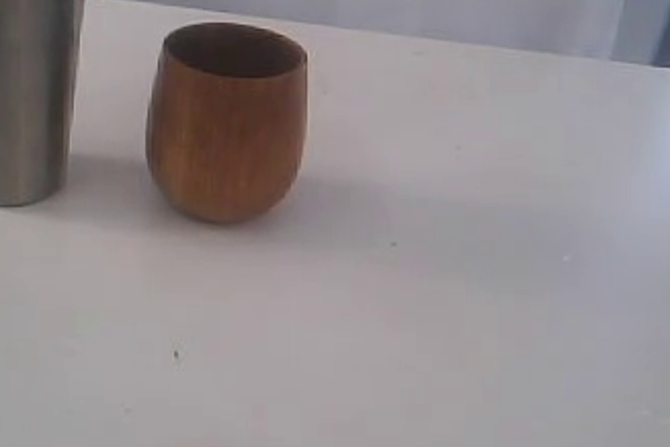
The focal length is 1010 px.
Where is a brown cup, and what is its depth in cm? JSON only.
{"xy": [228, 113], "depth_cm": 44.7}
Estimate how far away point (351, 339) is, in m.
0.427
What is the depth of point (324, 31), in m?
0.732
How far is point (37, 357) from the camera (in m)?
0.400
